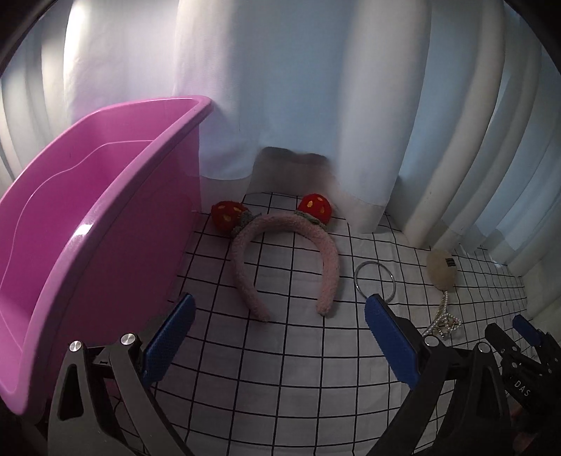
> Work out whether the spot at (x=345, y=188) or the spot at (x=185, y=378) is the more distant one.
the spot at (x=345, y=188)
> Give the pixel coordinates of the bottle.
I'd need a view that shows the bottle, and this one doesn't.
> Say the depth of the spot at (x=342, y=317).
26.5 cm
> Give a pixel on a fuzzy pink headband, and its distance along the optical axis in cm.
(x=286, y=261), 31.1 cm
